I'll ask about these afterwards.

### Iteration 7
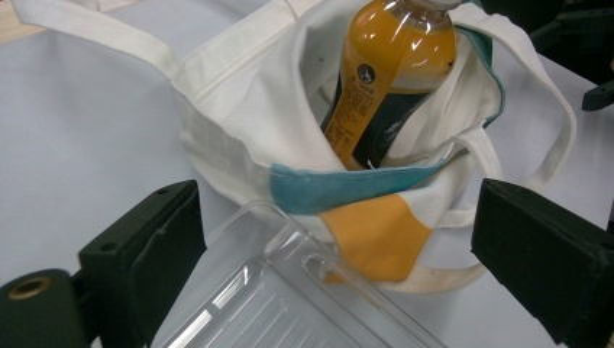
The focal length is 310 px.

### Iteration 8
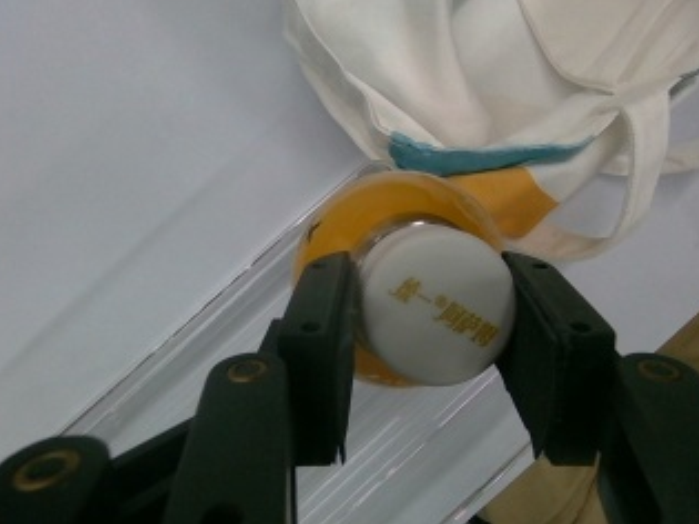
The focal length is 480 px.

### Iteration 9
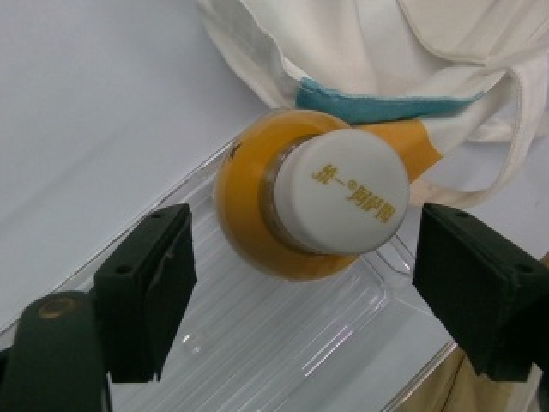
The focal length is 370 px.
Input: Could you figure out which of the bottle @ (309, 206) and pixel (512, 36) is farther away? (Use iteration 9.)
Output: Pixel (512, 36).
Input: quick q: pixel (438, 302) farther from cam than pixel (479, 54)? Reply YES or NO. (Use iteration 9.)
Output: NO.
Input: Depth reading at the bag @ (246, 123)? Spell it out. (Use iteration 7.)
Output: Twenty centimetres.
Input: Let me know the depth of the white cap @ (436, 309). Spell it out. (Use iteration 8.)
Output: Nine centimetres.
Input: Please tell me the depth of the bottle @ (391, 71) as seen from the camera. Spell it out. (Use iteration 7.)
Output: Fifteen centimetres.
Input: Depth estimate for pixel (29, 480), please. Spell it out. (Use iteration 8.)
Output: Six centimetres.
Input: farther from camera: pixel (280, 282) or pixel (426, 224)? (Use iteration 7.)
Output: Pixel (280, 282).
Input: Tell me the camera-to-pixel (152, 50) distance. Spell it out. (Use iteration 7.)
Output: Nineteen centimetres.
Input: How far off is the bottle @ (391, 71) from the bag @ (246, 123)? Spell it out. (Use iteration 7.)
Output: Nine centimetres.
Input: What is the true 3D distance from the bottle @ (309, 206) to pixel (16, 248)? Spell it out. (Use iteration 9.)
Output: Twenty-two centimetres.
